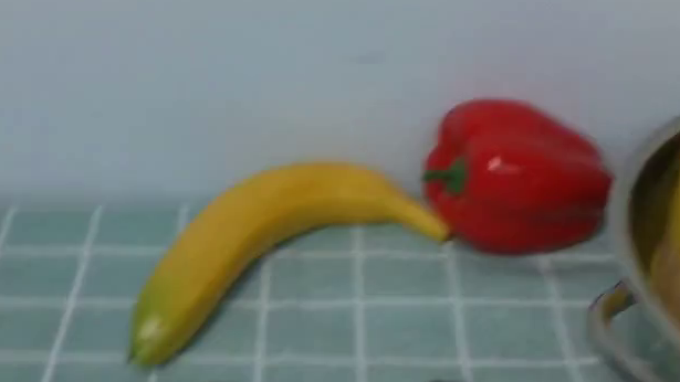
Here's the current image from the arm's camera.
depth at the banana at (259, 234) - 0.448m
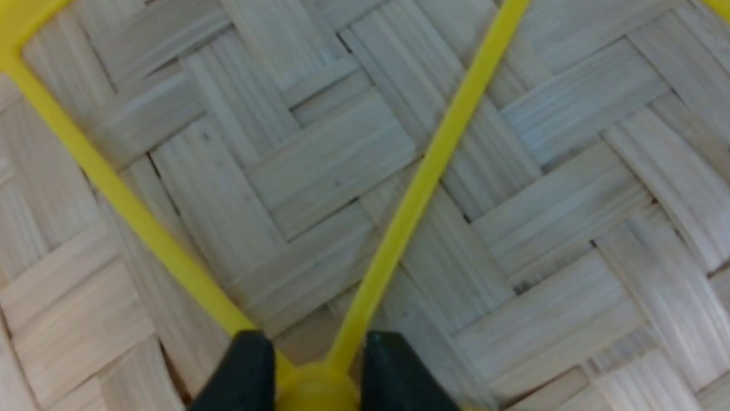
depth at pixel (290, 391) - 0.112m
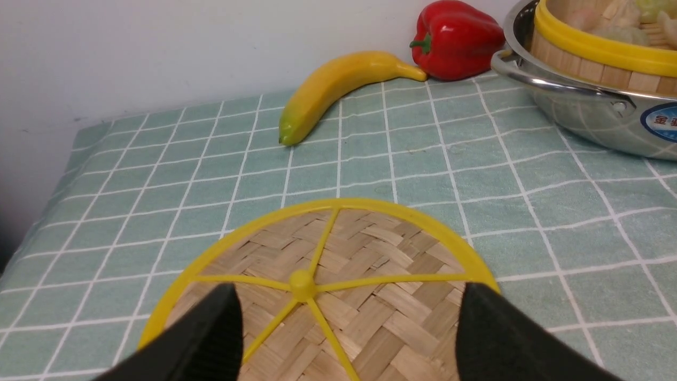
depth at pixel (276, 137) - 0.447m
